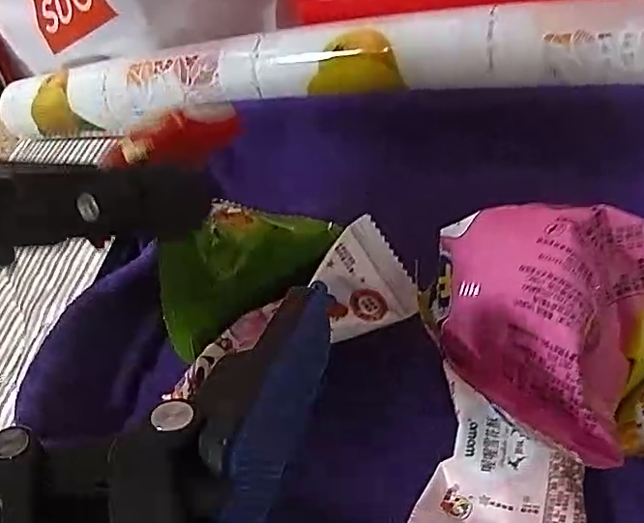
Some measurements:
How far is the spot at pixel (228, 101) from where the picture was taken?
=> 31.1 centimeters
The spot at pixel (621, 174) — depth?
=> 22.3 centimeters
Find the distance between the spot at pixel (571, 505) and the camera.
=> 15.9 centimeters
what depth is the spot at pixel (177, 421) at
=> 8.6 centimeters
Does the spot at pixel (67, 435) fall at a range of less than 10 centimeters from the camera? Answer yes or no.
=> No
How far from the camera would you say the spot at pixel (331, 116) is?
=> 28.3 centimeters
